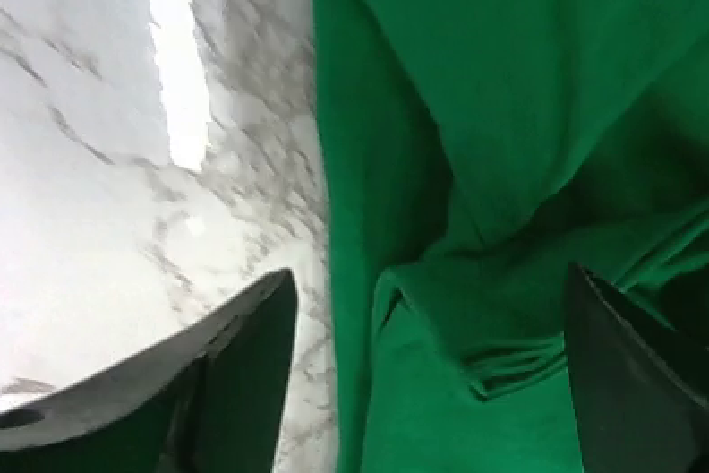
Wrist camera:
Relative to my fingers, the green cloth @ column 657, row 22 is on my right.
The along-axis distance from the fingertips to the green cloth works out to 3.3 cm.
